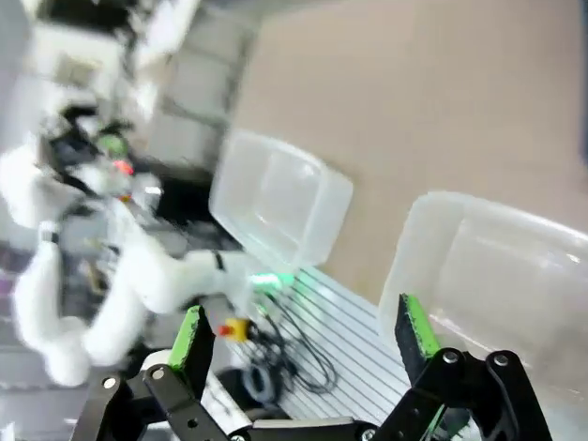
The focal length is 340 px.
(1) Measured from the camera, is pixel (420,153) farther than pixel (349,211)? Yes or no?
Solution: no
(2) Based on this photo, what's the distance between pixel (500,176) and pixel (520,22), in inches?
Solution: 10.0 in
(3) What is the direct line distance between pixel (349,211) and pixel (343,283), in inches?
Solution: 5.1 in
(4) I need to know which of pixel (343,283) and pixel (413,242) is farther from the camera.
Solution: pixel (343,283)
